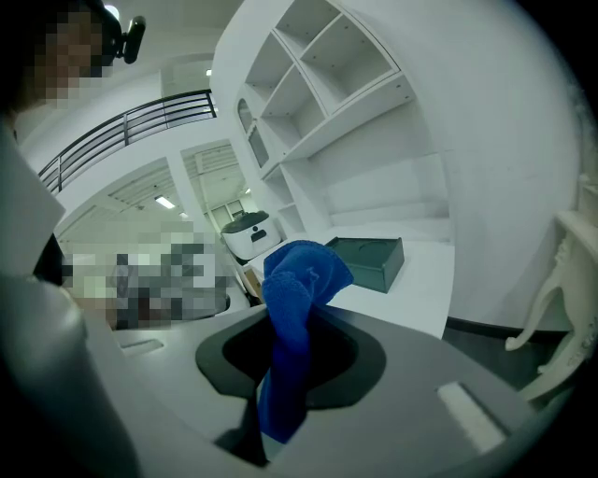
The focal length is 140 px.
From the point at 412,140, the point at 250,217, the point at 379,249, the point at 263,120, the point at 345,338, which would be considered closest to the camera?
the point at 345,338

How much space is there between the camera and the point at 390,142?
492mm

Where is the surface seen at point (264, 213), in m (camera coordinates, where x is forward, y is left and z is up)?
(1.417, 0.327, 0.228)

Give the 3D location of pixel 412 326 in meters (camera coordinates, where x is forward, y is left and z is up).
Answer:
(0.191, -0.214, -0.168)

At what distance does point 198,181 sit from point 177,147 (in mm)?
1539

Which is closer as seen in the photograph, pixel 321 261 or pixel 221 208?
pixel 321 261

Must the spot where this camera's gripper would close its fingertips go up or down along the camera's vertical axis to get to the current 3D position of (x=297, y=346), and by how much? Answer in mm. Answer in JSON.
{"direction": "down", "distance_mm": 21}

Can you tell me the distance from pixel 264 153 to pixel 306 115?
35.5 cm

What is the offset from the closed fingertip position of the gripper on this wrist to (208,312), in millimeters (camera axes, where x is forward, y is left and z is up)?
(39, 102, -42)

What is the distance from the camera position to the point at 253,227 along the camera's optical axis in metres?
1.325

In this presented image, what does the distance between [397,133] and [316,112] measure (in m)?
0.464

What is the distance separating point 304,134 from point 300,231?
2.294 ft

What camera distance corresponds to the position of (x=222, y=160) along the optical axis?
258.3 cm

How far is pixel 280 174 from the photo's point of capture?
3.083ft

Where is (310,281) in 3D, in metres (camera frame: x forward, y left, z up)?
(0.099, -0.010, -0.033)

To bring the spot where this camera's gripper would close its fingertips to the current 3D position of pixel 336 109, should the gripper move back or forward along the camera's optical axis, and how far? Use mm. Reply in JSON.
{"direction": "forward", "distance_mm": 274}

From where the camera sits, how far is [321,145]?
27.54 inches

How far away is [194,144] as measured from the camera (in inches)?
59.09

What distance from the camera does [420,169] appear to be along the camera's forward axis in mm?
452

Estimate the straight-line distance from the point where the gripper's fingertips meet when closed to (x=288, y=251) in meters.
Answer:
0.041

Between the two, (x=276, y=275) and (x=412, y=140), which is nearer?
(x=276, y=275)

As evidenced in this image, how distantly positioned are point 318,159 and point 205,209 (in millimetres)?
4247

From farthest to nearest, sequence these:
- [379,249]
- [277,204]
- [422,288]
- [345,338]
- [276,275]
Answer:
[277,204], [379,249], [422,288], [276,275], [345,338]

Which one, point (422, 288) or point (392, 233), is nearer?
point (422, 288)

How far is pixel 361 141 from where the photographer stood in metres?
0.591

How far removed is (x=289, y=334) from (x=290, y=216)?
101.3cm

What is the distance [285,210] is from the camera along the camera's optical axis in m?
1.045
